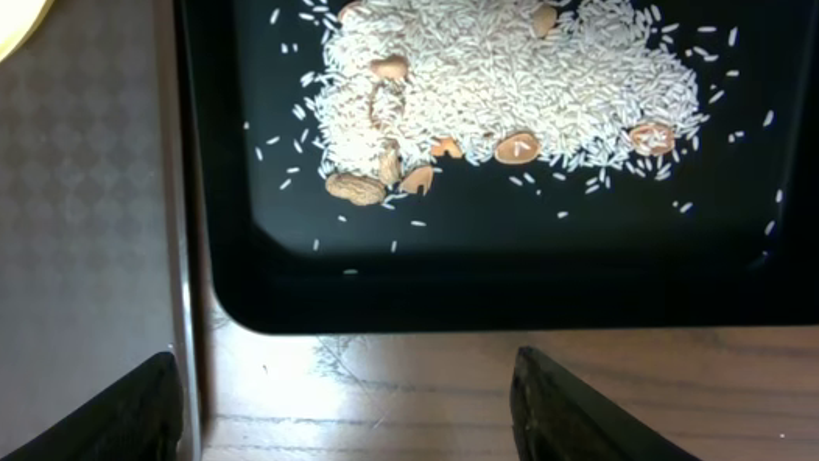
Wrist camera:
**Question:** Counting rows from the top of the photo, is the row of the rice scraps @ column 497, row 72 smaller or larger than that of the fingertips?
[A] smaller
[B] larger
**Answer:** A

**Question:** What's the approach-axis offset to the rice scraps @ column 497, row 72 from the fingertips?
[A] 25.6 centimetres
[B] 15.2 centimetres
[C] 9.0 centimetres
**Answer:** B

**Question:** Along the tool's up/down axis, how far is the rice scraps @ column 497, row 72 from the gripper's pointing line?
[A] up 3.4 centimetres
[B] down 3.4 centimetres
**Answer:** A

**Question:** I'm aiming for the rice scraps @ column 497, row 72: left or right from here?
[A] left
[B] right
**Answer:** B

